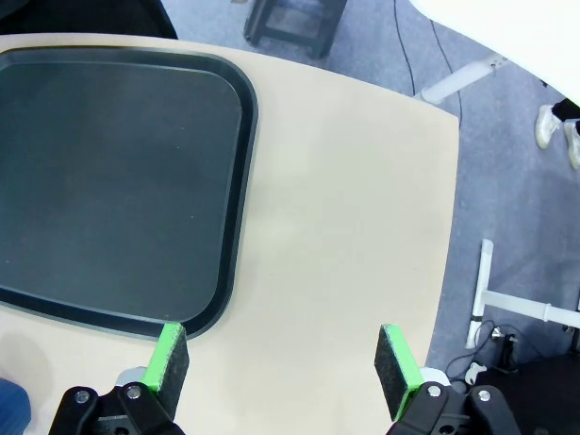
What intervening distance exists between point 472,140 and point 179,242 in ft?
4.763

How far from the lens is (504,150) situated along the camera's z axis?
1404 millimetres

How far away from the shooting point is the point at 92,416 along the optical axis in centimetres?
7.8

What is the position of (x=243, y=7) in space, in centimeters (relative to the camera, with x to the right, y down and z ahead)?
(-18.5, -84.1, 117.9)

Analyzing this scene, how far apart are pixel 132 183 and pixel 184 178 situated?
5.0cm

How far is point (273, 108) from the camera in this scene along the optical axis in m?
0.325

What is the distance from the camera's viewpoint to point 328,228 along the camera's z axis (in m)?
0.331

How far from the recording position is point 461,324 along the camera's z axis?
131.4 centimetres

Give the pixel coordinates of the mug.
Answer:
(8, 409)

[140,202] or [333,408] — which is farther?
[333,408]

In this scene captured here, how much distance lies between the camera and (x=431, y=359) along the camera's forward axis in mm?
1282

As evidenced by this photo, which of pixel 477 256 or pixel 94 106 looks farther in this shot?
pixel 477 256

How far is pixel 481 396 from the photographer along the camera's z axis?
79mm

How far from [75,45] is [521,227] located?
70.07 inches

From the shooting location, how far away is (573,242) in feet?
4.947

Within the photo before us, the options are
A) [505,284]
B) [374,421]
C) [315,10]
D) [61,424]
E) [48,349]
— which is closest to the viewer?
[61,424]

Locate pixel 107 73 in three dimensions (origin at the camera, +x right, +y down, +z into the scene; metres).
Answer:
(-0.182, -0.146, 0.288)

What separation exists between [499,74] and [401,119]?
5.192ft
